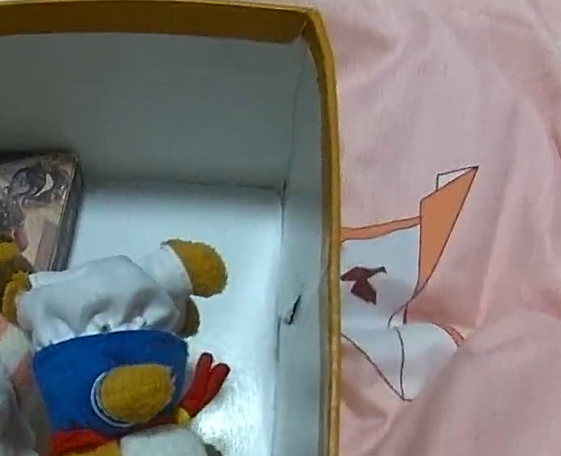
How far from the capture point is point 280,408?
224mm

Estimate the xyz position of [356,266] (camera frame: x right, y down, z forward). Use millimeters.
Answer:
(32, 15, 257)

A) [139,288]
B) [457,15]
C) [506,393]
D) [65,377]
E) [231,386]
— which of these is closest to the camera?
[65,377]

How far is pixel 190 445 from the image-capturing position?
0.133 meters

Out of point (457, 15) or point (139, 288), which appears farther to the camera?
point (457, 15)

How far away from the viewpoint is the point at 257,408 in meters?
0.242

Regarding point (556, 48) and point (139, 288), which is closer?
point (139, 288)

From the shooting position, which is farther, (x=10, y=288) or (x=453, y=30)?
(x=453, y=30)

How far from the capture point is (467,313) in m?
0.258

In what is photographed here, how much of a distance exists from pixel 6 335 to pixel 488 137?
0.231 meters

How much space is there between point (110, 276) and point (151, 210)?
0.123 m

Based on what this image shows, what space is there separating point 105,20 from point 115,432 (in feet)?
0.485

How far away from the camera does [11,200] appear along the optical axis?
0.256m

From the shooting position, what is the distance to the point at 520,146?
0.287m

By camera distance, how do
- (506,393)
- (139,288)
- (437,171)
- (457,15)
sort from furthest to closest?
(457,15) > (437,171) > (506,393) > (139,288)

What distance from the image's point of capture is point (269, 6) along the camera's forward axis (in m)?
0.202

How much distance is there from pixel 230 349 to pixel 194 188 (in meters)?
0.082

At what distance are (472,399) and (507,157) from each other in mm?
128

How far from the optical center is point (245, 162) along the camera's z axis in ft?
0.916

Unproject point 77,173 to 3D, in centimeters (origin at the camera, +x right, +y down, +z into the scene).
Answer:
(-9.2, -2.7, 27.2)

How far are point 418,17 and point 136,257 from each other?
0.637 ft

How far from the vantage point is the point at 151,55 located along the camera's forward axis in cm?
22.3

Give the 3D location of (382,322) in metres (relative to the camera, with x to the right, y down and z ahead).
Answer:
(0.043, 0.038, 0.250)
